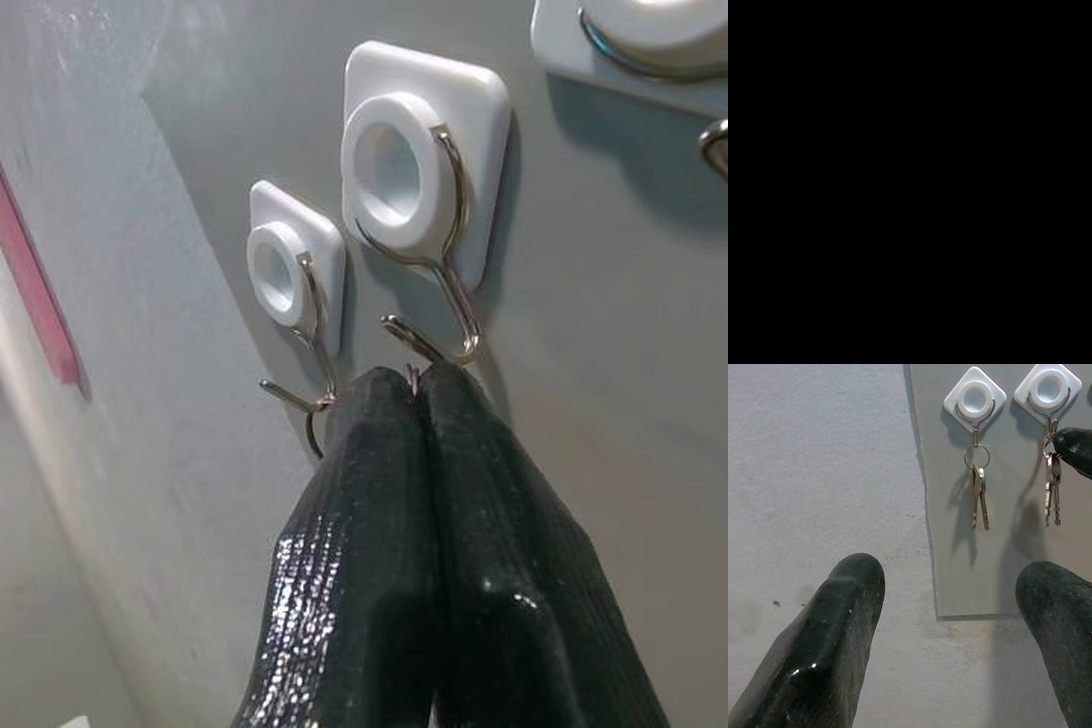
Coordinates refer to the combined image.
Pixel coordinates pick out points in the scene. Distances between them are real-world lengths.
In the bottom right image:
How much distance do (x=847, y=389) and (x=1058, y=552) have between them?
0.23 m

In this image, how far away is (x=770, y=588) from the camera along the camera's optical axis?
0.34 meters

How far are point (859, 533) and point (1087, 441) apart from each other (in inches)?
8.05

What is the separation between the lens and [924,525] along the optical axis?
0.954 feet

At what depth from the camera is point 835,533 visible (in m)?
0.31

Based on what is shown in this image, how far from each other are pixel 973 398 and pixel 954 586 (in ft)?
0.55

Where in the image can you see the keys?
[1052,491]

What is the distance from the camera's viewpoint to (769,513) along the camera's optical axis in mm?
312

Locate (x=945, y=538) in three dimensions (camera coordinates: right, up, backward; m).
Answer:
(0.033, 0.007, -0.289)

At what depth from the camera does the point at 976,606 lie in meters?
0.31

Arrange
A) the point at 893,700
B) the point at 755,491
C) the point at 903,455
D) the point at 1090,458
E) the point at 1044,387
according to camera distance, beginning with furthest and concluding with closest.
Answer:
the point at 893,700, the point at 755,491, the point at 903,455, the point at 1044,387, the point at 1090,458

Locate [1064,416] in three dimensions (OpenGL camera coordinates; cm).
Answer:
(12.4, 10.3, -24.2)

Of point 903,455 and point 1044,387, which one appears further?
point 903,455

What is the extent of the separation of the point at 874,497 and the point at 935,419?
88 mm

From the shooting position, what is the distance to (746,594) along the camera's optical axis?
0.34m

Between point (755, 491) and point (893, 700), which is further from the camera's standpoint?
point (893, 700)

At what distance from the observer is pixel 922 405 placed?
0.26 meters

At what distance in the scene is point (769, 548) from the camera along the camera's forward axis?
32.4 centimetres
